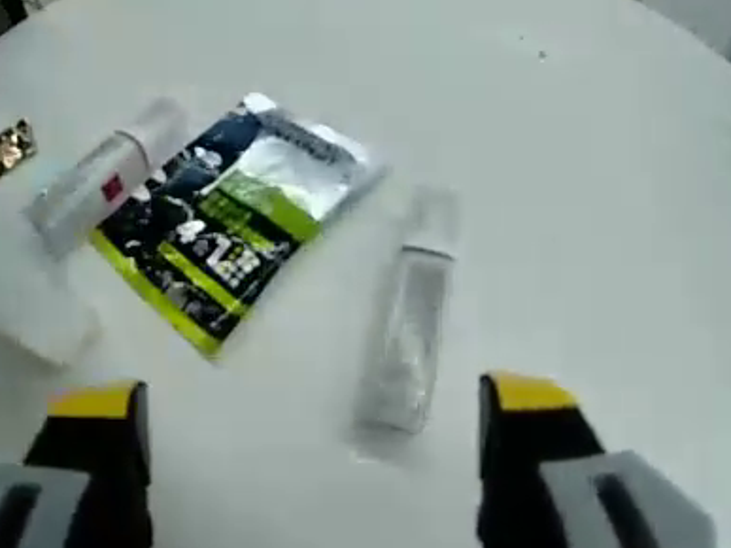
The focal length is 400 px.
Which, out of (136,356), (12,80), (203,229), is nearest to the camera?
(136,356)

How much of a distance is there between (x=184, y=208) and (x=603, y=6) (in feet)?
2.408

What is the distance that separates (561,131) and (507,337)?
0.190 meters

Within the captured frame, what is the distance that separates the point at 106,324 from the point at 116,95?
20.9 centimetres

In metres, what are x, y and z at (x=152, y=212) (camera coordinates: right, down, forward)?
(-0.125, -0.033, 0.207)

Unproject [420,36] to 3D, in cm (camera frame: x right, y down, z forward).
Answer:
(6.0, -22.6, 33.3)

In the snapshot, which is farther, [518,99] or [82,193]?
[518,99]

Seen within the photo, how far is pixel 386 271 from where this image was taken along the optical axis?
0.683ft

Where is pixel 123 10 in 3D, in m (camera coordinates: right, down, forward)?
(-0.297, -0.319, 0.343)

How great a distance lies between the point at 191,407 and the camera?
0.163 m

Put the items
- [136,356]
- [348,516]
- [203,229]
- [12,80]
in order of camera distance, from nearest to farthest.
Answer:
[348,516] < [136,356] < [203,229] < [12,80]

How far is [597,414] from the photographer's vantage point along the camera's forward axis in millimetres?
178

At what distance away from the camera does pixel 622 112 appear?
313mm

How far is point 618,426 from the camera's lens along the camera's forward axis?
175 millimetres

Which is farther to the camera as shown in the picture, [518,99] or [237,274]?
[518,99]

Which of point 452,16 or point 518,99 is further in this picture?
point 452,16

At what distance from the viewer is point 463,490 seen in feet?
0.520

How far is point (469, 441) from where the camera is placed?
0.170 metres

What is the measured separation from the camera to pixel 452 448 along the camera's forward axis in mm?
168

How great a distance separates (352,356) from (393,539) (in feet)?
0.297

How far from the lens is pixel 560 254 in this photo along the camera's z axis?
22.4 cm

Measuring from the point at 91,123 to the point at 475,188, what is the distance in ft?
0.959

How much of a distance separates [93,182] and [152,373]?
0.115m
